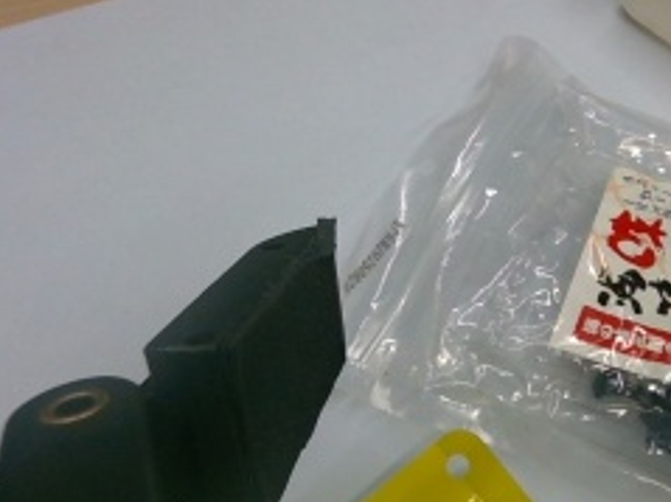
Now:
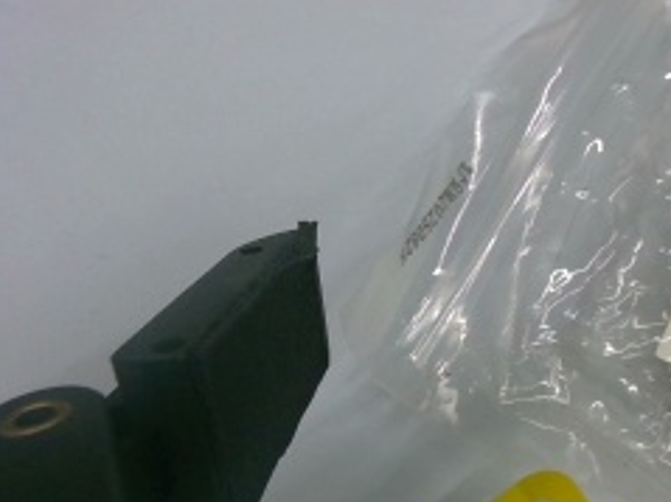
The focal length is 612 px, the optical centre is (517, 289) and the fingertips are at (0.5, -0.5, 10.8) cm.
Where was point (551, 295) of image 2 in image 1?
[463, 306]
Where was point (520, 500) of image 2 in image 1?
[437, 455]
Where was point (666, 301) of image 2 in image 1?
[555, 303]
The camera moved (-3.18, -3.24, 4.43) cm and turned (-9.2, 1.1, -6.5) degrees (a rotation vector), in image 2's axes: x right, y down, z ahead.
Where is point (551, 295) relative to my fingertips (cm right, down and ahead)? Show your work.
Match in image 1: (463, 306)
Lens distortion: small
Corrected for the turn = (463, 306) rotated by (9.2, -1.1, 6.5) degrees = (455, 200)
Shift in x = 455 - 551 = -96 px
Pixels from centre = 455 - 517 = -62 px
Depth = (focal length * move right - pixels from centre * move ahead) / shift = (612 * (-3.18) - (-62) * 4.43) / (-96) = (-1946.16 - (-274.66)) / (-96) = -1671.5 / (-96) = 17.4 cm
Right of the camera = (x - centre x) * depth / focal length = (551 - 517) * 17.4 / 612 = 1.0 cm
Down from the camera = (y - centre y) * depth / focal length = (295 - 289) * 17.4 / 612 = 0.2 cm
Offset = (right, down, depth) - fingertips = (1.0, 0.2, 17.4) - (0.5, -0.5, 10.8) = (0.5, 0.7, 6.6) cm
Would closing now pinch that exact spot? no
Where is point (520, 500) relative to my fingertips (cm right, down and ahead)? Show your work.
Match in image 1: (437, 455)
Lens distortion: small
Corrected for the turn = (437, 455) rotated by (9.2, -1.1, 6.5) degrees = (415, 343)
Shift in y = 343 - 500 = -157 px
Pixels from centre = 343 - 289 = 54 px
Depth = (focal length * move down - pixels from centre * move ahead) / shift = (612 * (-3.24) - 54 * 4.43) / (-157) = (-1982.88 - 239.22) / (-157) = -2222.1 / (-157) = 14.2 cm
Right of the camera = (x - centre x) * depth / focal length = (520 - 517) * 14.2 / 612 = 0.1 cm
Down from the camera = (y - centre y) * depth / focal length = (500 - 289) * 14.2 / 612 = 4.9 cm
Offset = (right, down, depth) - fingertips = (0.1, 4.9, 14.2) - (0.5, -0.5, 10.8) = (-0.4, 5.4, 3.4) cm
Would closing now pinch that exact spot? no
